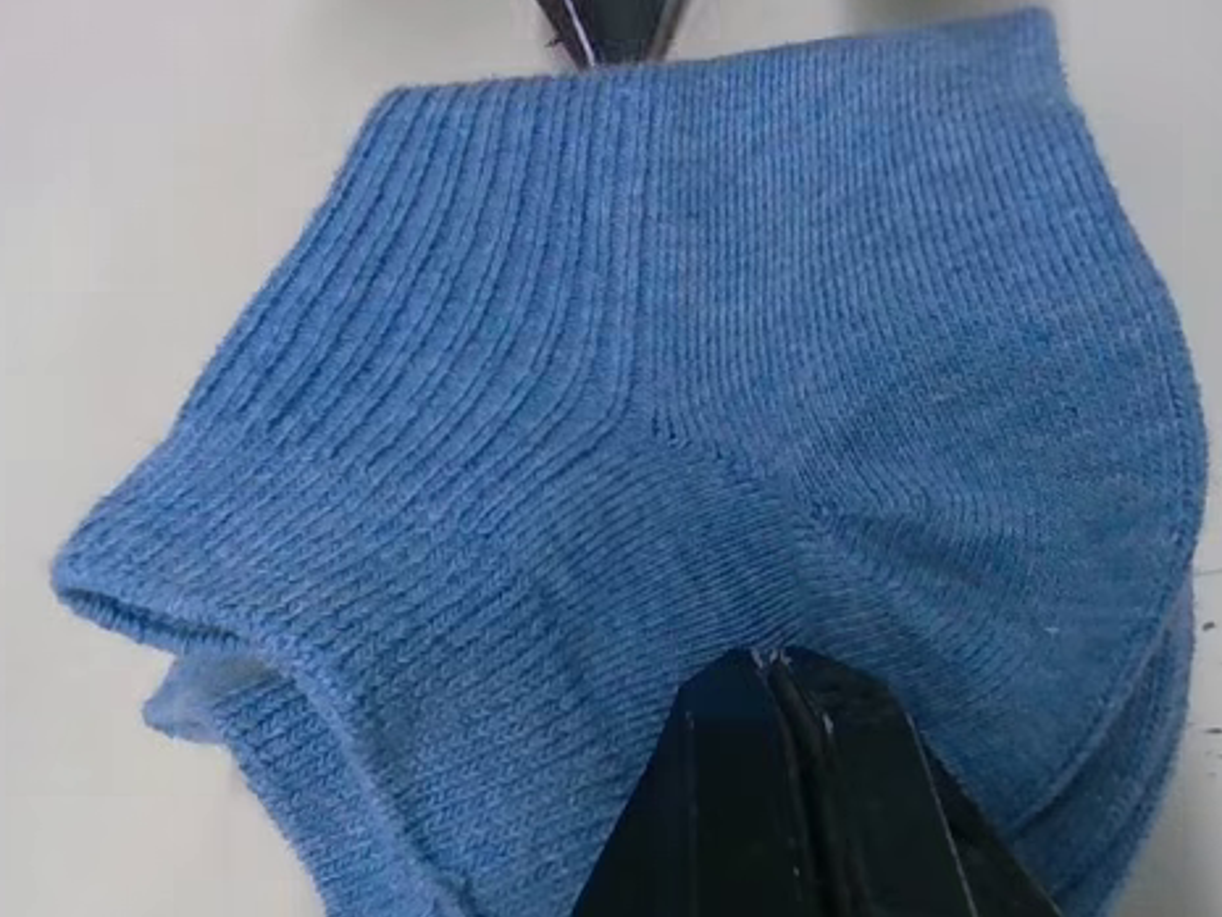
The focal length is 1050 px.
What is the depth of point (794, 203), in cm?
11.5
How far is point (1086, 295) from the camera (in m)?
0.10
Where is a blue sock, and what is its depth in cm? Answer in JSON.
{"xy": [634, 374], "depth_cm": 10.9}
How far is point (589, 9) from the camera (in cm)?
14.3
